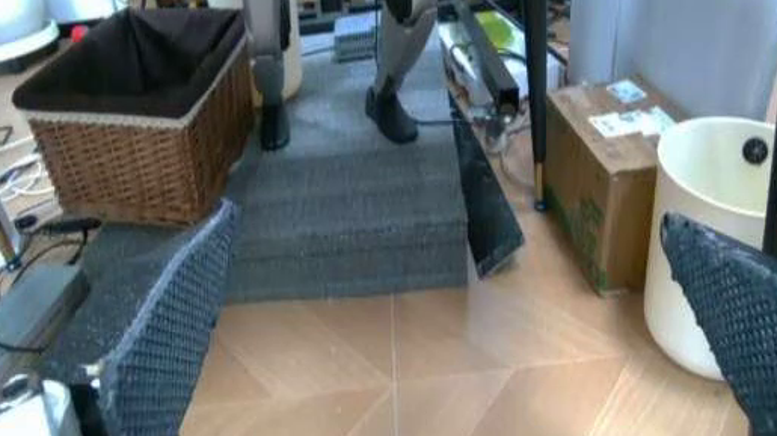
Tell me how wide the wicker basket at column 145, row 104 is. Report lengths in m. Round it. 0.49m
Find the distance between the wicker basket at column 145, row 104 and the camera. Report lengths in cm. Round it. 91cm
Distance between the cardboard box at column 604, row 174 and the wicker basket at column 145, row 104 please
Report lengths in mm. 839mm
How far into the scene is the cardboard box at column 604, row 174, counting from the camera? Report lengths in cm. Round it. 85cm
